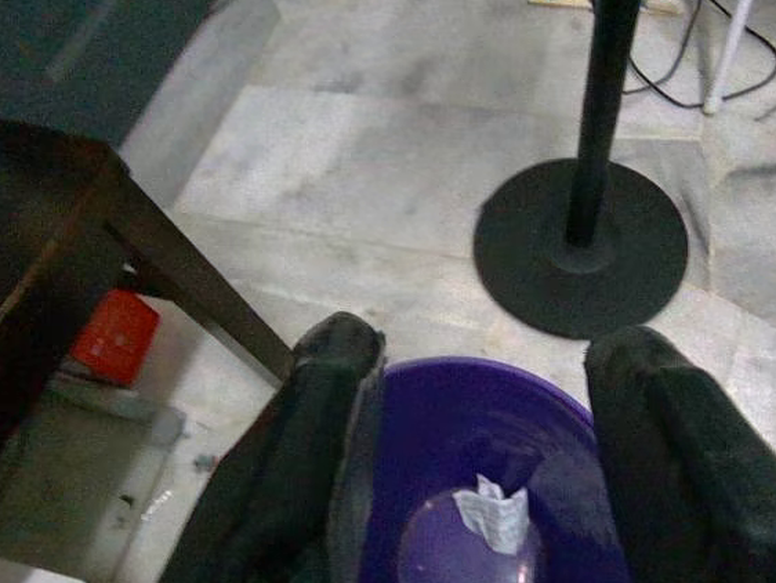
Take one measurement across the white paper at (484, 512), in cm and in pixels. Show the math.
Physical size ≈ 8.2 cm
Edges: (456, 504), (527, 525)
Apparent size = √((527 − 456)² + (525 − 504)²) = 74 px
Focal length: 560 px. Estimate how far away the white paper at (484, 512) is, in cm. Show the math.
Distance from the camera = focal length × physical size / apparent size = 560 × 8.2 / 74 = 62.1 cm
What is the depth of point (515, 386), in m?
0.418
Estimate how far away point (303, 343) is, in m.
0.086
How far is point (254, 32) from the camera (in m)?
1.037
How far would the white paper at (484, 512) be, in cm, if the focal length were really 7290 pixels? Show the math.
Distance from the camera = focal length × physical size / apparent size = 7290 × 8.2 / 74 = 807.8 cm
